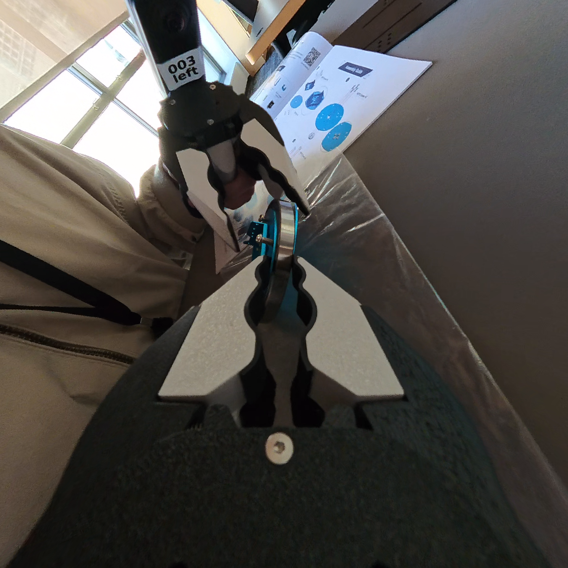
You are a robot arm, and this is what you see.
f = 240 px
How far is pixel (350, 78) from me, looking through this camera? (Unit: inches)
10.7 inches.
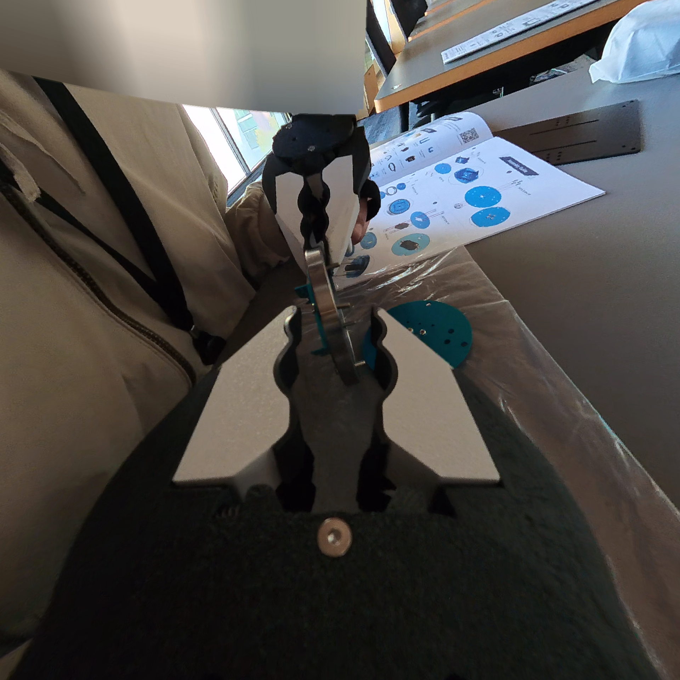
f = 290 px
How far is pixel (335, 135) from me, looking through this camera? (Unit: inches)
9.3 inches.
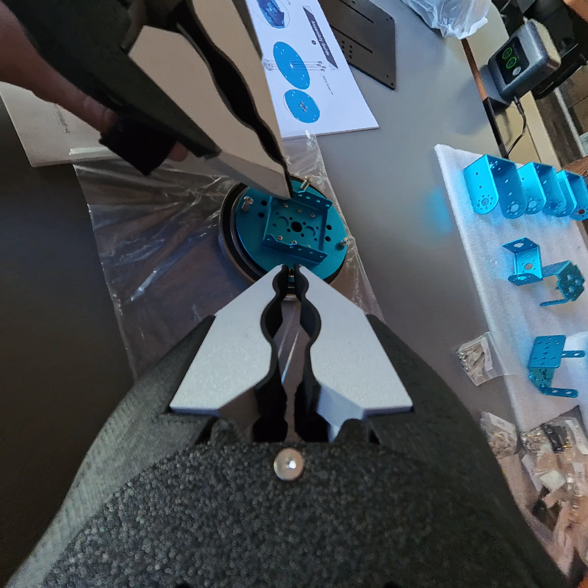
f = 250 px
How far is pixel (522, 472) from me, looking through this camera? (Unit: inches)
8.7 inches.
